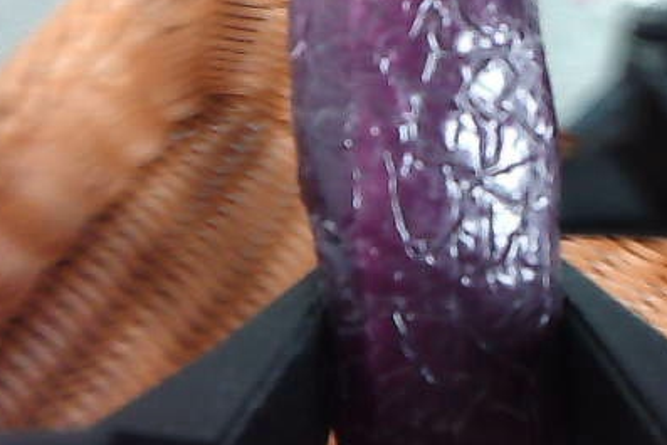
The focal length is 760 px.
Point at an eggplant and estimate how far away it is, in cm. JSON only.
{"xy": [425, 126], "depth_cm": 9.2}
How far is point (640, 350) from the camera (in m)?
0.087
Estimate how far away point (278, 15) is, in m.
0.295
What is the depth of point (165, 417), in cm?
7.4
